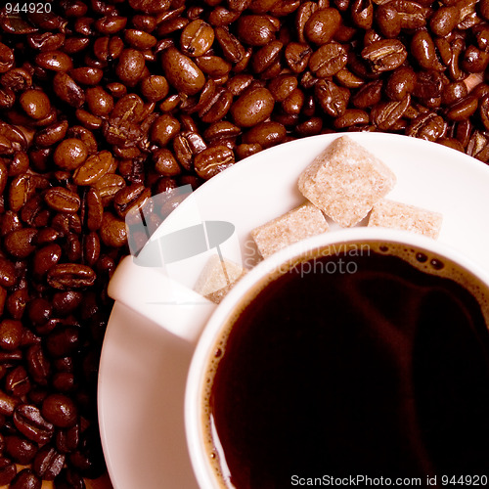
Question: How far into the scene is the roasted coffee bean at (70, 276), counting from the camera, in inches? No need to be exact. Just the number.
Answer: 9

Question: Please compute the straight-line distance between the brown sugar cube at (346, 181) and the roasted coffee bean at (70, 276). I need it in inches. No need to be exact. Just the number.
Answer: 3

